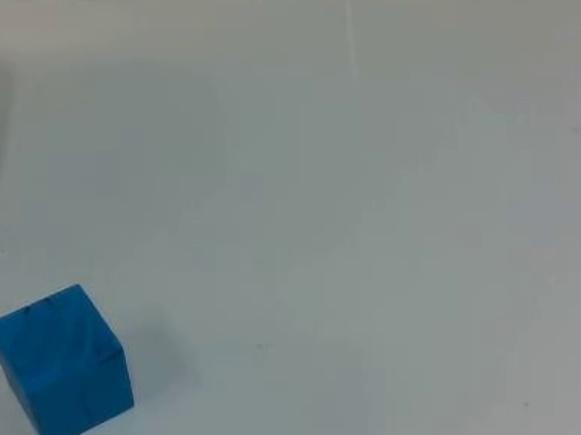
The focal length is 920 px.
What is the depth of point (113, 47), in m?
0.666
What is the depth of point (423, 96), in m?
0.620
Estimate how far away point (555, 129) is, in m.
0.596
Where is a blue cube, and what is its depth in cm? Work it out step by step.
Location: (62, 356)
Opposite edges: (35, 303), (96, 425)
Size in pixels = √((96 - 35)² + (425 - 303)²) = 136 px
Real size ≈ 6.7 cm
Depth = focal length · real size / size in pixels = 920 · 6.7 / 136 = 45.3 cm
